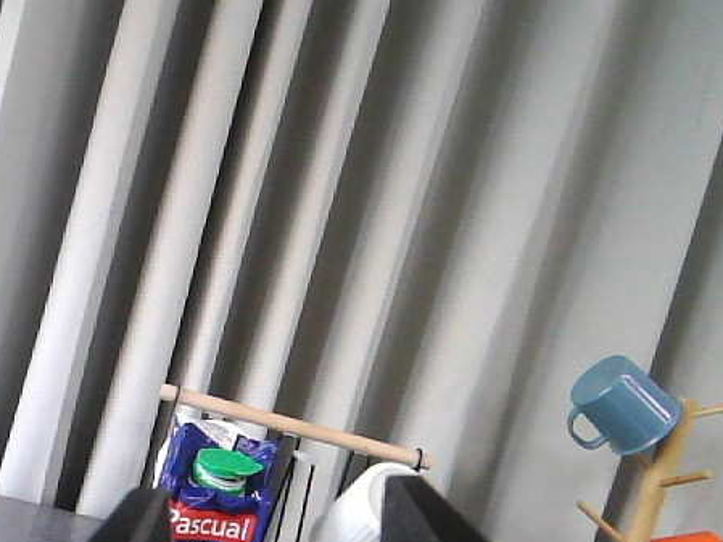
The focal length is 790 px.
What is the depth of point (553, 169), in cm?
81.4
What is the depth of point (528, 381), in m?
0.870
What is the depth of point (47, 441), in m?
0.798
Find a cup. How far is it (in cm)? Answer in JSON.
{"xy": [632, 412], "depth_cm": 74.4}
